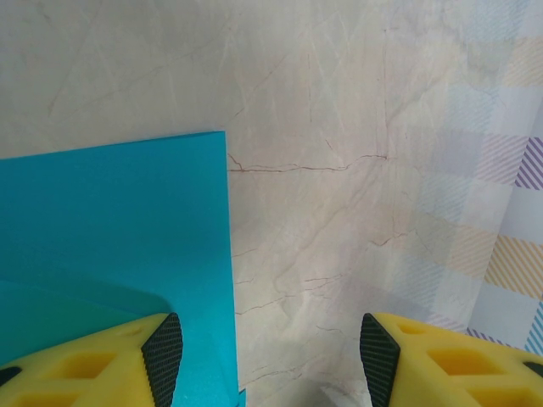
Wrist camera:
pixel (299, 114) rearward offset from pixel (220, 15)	3 cm
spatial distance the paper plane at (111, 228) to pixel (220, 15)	6 cm
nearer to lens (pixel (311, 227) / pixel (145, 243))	Pixel (145, 243)
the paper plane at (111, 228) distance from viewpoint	7 cm
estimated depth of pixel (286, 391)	15 cm
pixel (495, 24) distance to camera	25 cm
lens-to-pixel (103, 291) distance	8 cm
